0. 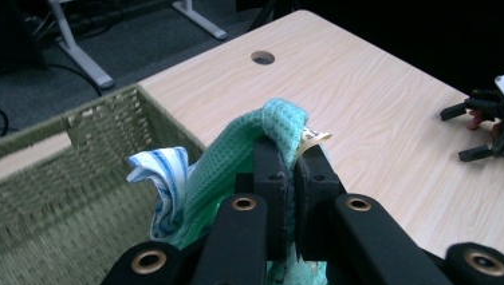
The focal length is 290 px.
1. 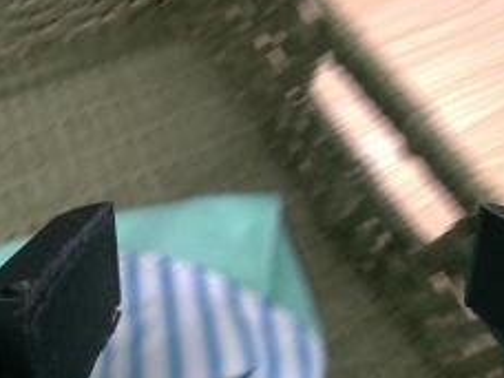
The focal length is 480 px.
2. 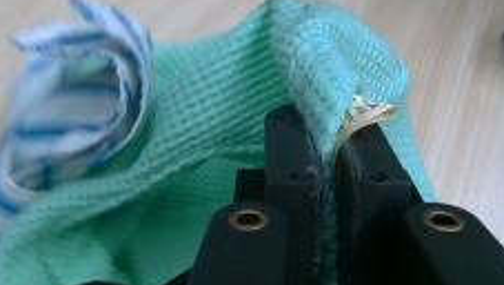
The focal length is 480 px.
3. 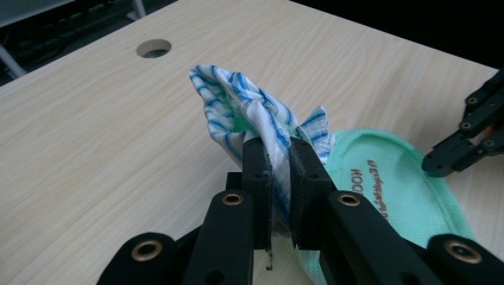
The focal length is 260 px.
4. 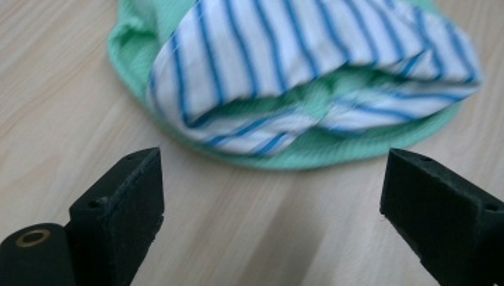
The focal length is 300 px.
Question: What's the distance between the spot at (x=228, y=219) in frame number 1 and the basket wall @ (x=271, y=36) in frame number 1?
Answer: approx. 8cm

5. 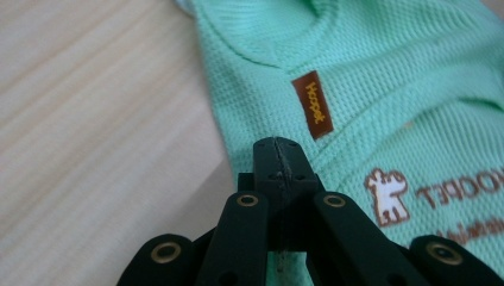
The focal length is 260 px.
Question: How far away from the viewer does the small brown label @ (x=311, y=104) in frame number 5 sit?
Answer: approx. 10cm

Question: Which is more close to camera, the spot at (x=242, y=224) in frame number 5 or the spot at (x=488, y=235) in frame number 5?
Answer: the spot at (x=242, y=224) in frame number 5

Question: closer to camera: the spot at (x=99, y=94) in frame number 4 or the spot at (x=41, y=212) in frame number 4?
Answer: the spot at (x=41, y=212) in frame number 4

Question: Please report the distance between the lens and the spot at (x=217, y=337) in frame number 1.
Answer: approx. 18cm

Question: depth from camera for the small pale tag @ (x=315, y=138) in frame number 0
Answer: approx. 10cm

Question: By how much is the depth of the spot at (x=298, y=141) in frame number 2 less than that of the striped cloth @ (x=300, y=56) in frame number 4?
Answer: 4cm

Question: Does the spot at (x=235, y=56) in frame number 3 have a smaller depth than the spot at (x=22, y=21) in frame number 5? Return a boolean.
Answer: false

